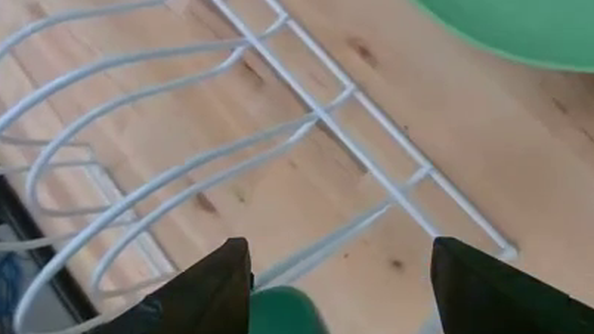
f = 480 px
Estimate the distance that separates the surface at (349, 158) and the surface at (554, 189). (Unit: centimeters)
12.8 centimeters
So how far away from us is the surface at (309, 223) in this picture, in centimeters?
35.4 centimeters
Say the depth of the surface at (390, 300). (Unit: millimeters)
328 millimeters
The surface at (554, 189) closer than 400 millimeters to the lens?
yes
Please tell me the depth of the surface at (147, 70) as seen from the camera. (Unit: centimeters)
41.8 centimeters
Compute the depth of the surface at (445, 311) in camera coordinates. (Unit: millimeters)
98 millimeters
